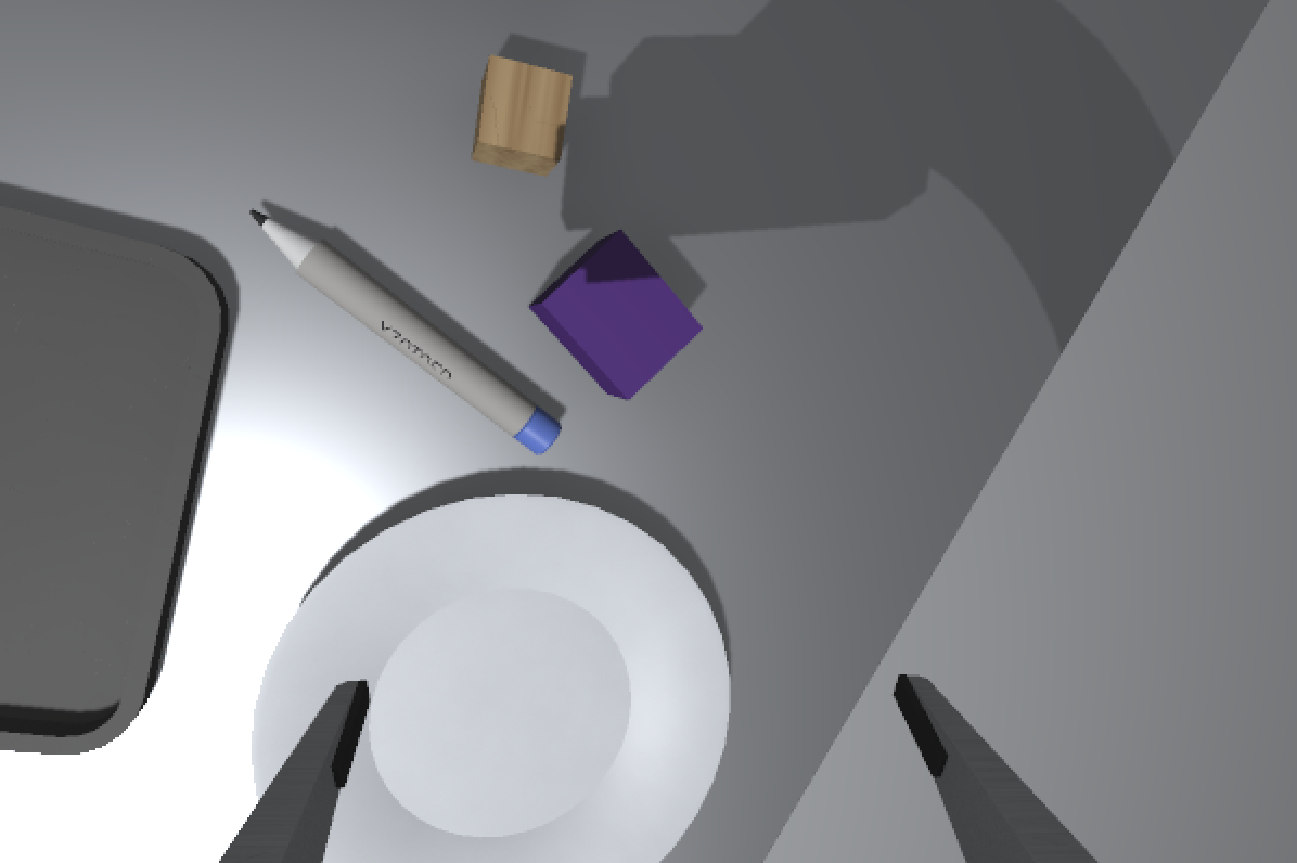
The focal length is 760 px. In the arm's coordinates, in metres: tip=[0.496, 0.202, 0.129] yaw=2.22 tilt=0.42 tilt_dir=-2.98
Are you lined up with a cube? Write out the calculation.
Cube: at (521, 116)
Spot straight below the gripper: (499, 476)
Offset right in the image: about 0.005 m
Offset up in the image: about 0.129 m
Image right, in the arm's axes = (cos(yaw), sin(yaw)) = (cos(2.22), sin(2.22)) = (-0.605, 0.797)
Image up, in the arm's axes = (-sin(yaw), cos(yaw)) = (-0.797, -0.605)
Move = offset right * image right + offset up * image up = 0.005 * (-0.605, 0.797) + 0.129 * (-0.797, -0.605) = (-0.106, -0.074) m
New position = tip + move = (0.496, 0.202) + (-0.106, -0.074) = (0.390, 0.128) m
Distance to move = sqrt((-0.106)^2 + (-0.074)^2) = 0.129 m
Lined up (within 0.02 m)? 0.129 >= 0.02, so no
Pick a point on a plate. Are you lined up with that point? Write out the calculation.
Plate: at (502, 716)
Spot straight below the gripper: (499, 476)
Offset right in the image: about 0.000 m
Offset up in the image: about -0.098 m
Image right, in the arm's axes = (cos(yaw), sin(yaw)) = (cos(2.22), sin(2.22)) = (-0.605, 0.797)
Image up, in the arm's axes = (-sin(yaw), cos(yaw)) = (-0.797, -0.605)
Move = offset right * image right + offset up * image up = 0.000 * (-0.605, 0.797) + (-0.098) * (-0.797, -0.605) = (0.078, 0.059) m
New position = tip + move = (0.496, 0.202) + (0.078, 0.059) = (0.574, 0.261) m
Distance to move = sqrt(0.078^2 + 0.059^2) = 0.098 m
Lined up (within 0.02 m)? 0.098 >= 0.02, so no
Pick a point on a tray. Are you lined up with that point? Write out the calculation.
Tray: at (46, 469)
Spot straight below the gripper: (499, 476)
Offset right in the image: about -0.153 m
Offset up in the image: about 0.010 m
Image right, in the arm's axes = (cos(yaw), sin(yaw)) = (cos(2.22), sin(2.22)) = (-0.605, 0.797)
Image up, in the arm's axes = (-sin(yaw), cos(yaw)) = (-0.797, -0.605)
Move = offset right * image right + offset up * image up = -0.153 * (-0.605, 0.797) + 0.010 * (-0.797, -0.605) = (0.085, -0.128) m
New position = tip + move = (0.496, 0.202) + (0.085, -0.128) = (0.581, 0.074) m
Distance to move = sqrt(0.085^2 + (-0.128)^2) = 0.154 m
Lined up (within 0.02 m)? 0.154 >= 0.02, so no
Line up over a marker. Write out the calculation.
Marker: at (413, 335)
Spot straight below the gripper: (499, 476)
Offset right in the image: about -0.032 m
Offset up in the image: about 0.056 m
Image right, in the arm's axes = (cos(yaw), sin(yaw)) = (cos(2.22), sin(2.22)) = (-0.605, 0.797)
Image up, in the arm's axes = (-sin(yaw), cos(yaw)) = (-0.797, -0.605)
Move = offset right * image right + offset up * image up = -0.032 * (-0.605, 0.797) + 0.056 * (-0.797, -0.605) = (-0.025, -0.059) m
New position = tip + move = (0.496, 0.202) + (-0.025, -0.059) = (0.471, 0.143) m
Distance to move = sqrt((-0.025)^2 + (-0.059)^2) = 0.064 m
Already lined up (within 0.02 m)? 0.064 >= 0.02, so no
